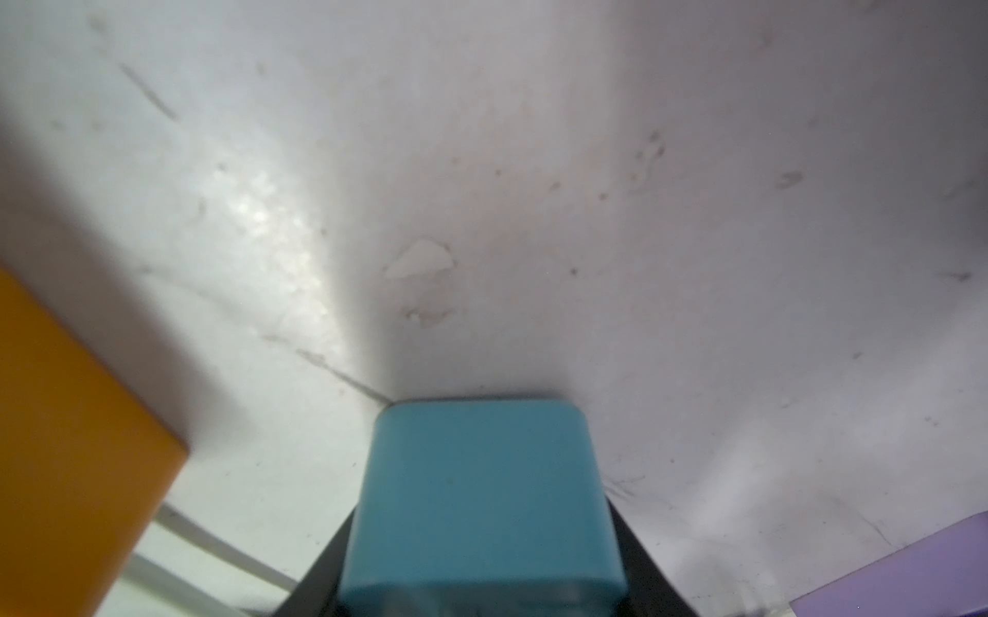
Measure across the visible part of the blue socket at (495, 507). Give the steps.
Physical size ≈ 4.7 cm
Edges: (356, 507), (608, 507)
Size in pixels = 608 - 356 = 252 px
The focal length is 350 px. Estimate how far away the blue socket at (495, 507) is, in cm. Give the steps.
Distance from the camera = focal length × physical size / size in pixels = 350 × 4.7 / 252 = 6.5 cm
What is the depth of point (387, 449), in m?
0.07
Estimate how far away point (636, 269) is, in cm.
6.2
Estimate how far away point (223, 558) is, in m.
0.11
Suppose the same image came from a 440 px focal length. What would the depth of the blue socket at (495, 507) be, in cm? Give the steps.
Distance from the camera = focal length × physical size / size in pixels = 440 × 4.7 / 252 = 8.2 cm
